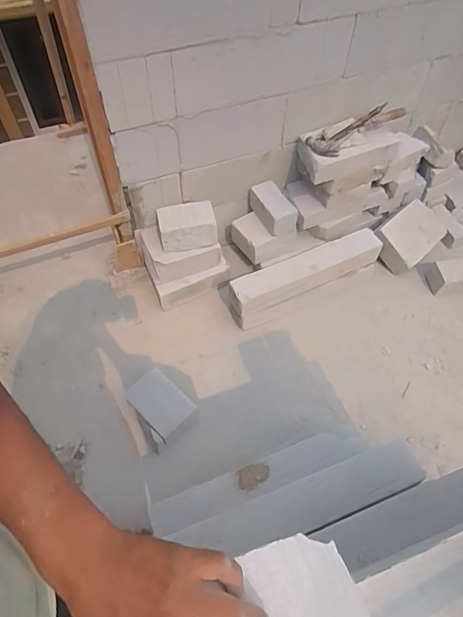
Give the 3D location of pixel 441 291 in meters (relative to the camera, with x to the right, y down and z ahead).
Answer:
(0.811, -0.067, 1.685)

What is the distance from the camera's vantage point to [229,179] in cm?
163.8

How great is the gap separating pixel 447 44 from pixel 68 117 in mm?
1794

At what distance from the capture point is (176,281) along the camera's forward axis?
163.0 centimetres

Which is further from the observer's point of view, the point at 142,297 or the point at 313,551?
the point at 142,297

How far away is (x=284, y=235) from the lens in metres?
1.674

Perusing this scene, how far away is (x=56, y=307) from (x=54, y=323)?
0.220ft

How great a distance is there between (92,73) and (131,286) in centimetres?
79.3

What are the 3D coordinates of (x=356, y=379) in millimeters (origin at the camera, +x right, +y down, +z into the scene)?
(433, 247, 1515)

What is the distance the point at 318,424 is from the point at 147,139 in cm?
104.7

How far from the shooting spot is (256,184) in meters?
1.679

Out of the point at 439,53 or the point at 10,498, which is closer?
the point at 10,498

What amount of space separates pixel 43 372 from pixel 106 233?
24.02 inches

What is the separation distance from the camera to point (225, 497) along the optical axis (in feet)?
3.681

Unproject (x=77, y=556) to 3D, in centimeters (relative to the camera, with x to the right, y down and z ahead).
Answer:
(-11.0, 17.7, 31.3)

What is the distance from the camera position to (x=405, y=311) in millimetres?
1689

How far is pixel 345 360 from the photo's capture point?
1.561m

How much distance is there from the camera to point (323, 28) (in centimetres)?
131.9

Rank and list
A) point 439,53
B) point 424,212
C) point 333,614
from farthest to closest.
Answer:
point 424,212 > point 439,53 > point 333,614

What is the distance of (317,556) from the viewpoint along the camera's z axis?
42.3 centimetres

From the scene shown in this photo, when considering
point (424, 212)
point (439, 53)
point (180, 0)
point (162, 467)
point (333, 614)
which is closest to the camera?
point (333, 614)

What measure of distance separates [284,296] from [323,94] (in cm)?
70.8

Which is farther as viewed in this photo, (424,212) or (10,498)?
(424,212)
